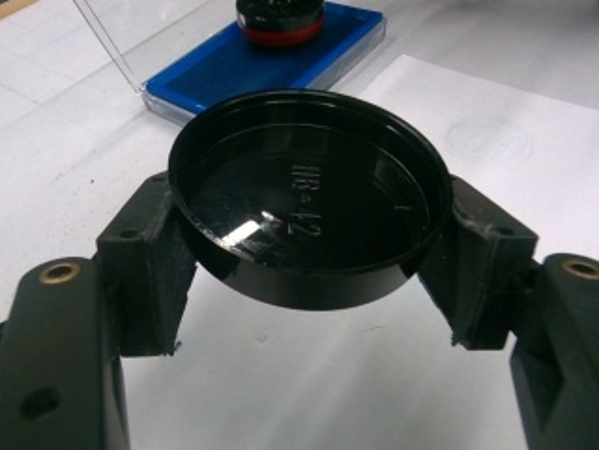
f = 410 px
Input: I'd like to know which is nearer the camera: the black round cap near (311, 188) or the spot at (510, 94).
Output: The black round cap near (311, 188).
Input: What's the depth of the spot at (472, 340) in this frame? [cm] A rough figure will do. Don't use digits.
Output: Nine centimetres.
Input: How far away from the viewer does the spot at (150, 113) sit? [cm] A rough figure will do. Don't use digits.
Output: Twenty-four centimetres.
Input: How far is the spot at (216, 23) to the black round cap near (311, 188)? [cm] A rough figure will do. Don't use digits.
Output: Twenty-five centimetres.
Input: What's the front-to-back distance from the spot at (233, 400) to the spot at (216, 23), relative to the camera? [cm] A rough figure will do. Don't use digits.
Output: Seventeen centimetres.
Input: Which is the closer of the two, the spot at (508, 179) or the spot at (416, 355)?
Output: The spot at (416, 355).
